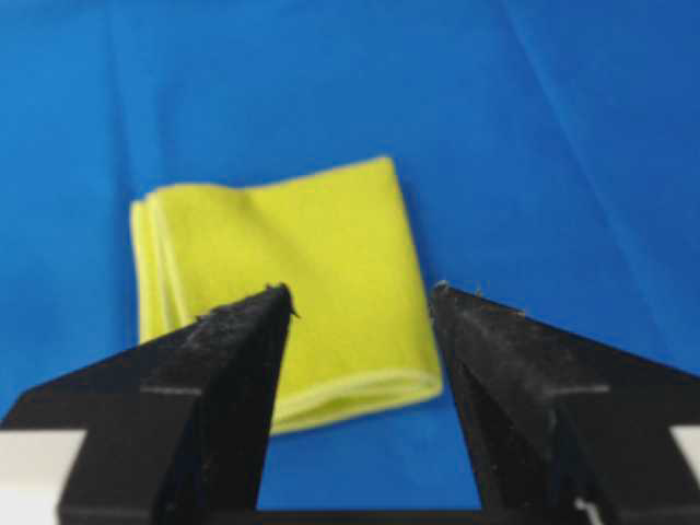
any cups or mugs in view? no, none visible
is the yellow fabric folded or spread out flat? folded
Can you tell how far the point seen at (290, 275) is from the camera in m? 0.387
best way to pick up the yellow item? pinch an edge gently and lift
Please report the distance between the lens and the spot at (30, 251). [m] 0.407
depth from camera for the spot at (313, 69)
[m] 0.471
